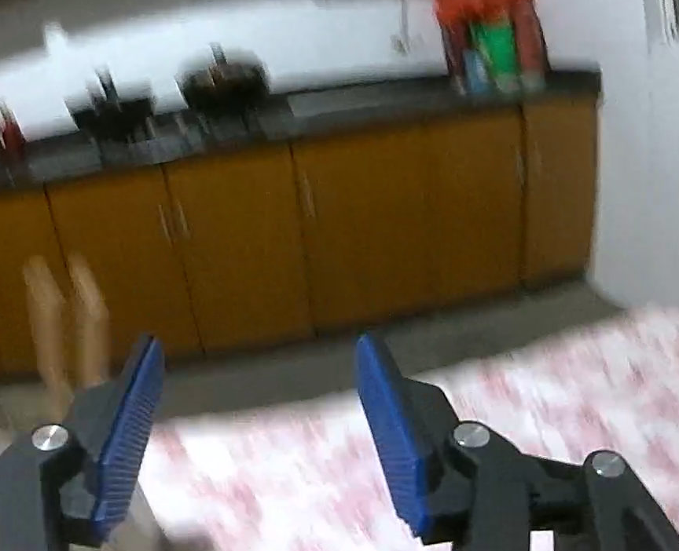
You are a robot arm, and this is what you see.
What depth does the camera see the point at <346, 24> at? Roughly 180.3 centimeters
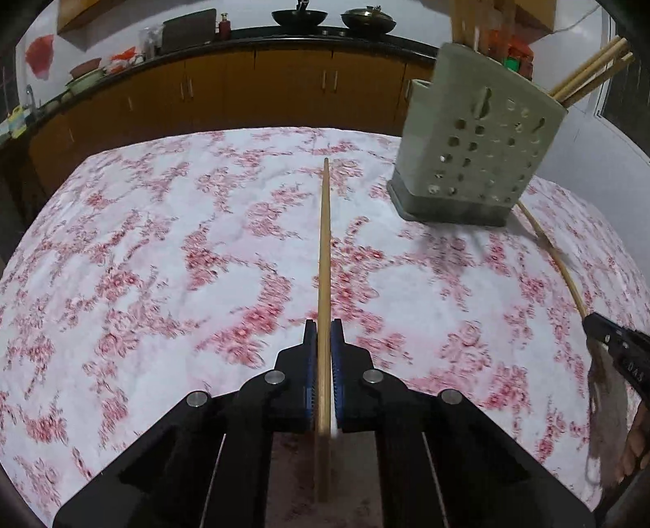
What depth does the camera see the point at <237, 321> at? Roughly 13.2 centimeters
